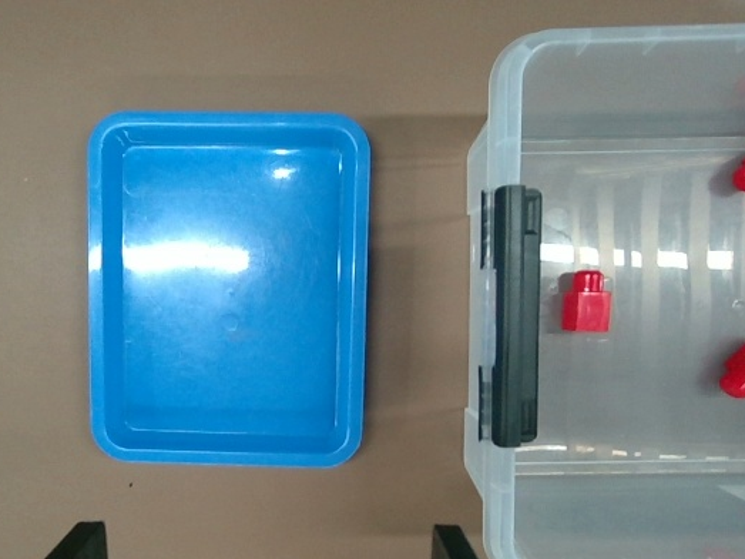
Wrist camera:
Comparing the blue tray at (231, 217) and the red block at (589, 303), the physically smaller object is the red block.
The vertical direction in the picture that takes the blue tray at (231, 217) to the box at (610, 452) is down.
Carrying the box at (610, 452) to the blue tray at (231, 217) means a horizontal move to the left in the frame.
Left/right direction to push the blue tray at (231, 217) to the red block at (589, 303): right.
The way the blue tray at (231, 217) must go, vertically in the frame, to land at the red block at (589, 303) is down.
